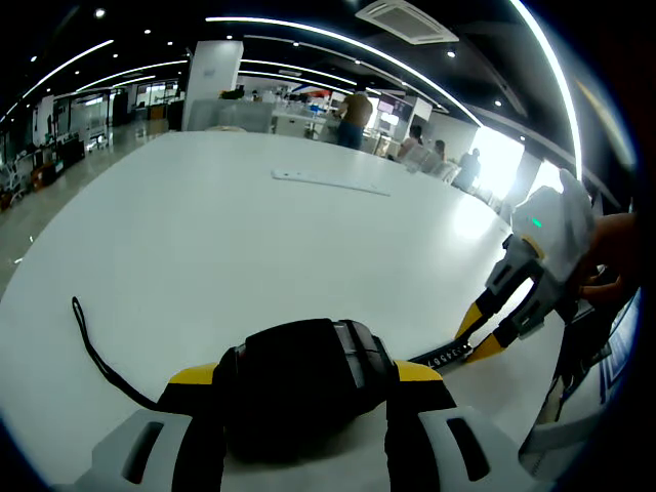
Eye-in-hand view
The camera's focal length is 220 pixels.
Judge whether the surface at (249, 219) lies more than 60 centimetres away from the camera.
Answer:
No
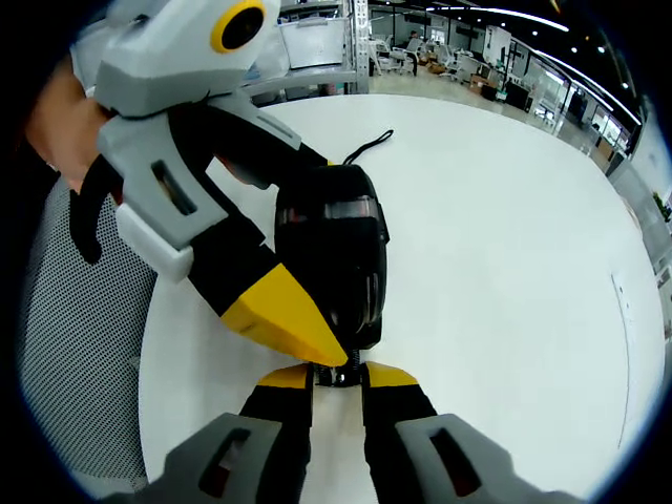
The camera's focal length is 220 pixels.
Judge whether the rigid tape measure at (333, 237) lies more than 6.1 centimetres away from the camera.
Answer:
Yes
